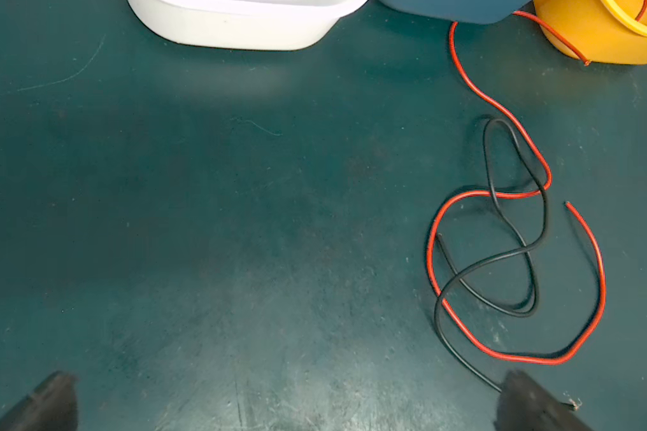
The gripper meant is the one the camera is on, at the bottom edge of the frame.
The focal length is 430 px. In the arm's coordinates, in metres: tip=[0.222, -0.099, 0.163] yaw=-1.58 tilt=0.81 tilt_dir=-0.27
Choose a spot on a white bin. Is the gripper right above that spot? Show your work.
White bin: pixel (204, 0)
Spot straight below the gripper: (203, 344)
Error right in the image ~ -0.014 m
Error up in the image ~ 0.162 m
Image right, in the arm's axes = (cos(yaw), sin(yaw)) = (cos(-1.58), sin(-1.58)) = (-0.009, -1.000)
Image up, in the arm's axes = (-sin(yaw), cos(yaw)) = (1.000, -0.009)
Move = error right * image right + error up * image up = -0.014 * (-0.009, -1.000) + 0.162 * (1.000, -0.009) = (0.162, 0.013) m
New position = tip + move = (0.222, -0.099) + (0.162, 0.013) = (0.384, -0.086) m
Distance to move = sqrt(0.162**2 + 0.013**2) = 0.163 m
Lined up (within 0.02 m)? 0.163 >= 0.02, so no
